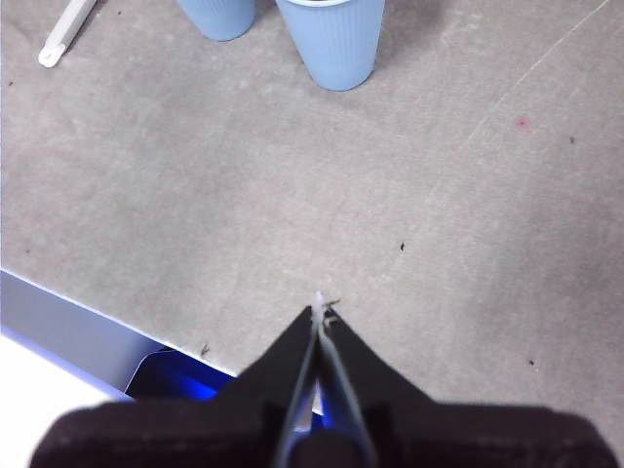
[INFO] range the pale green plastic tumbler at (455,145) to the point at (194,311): no pale green plastic tumbler in this image
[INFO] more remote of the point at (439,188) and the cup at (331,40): the point at (439,188)
